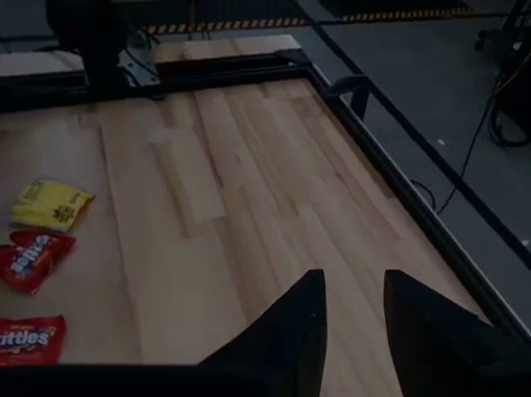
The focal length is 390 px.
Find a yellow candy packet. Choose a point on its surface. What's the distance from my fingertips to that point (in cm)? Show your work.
Where the fingertips would meet: pixel (359, 285), depth ≈ 10.9 cm
Yellow candy packet: pixel (48, 206), depth ≈ 48.0 cm
Ahead = object depth − fingertip depth = 48.0 − 10.9 = 37.1 cm
Right of the fingertips ≈ -34.7 cm
Down from the fingertips ≈ -3.4 cm
Straight-line distance = √(ahead² + right² + down²) = √(37.1² + (-34.7)² + (-3.4)²) = 50.9 cm
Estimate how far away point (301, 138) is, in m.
0.67
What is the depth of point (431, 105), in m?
2.42
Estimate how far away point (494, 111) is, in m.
2.38
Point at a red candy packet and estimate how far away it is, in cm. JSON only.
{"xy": [9, 342], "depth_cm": 37.6}
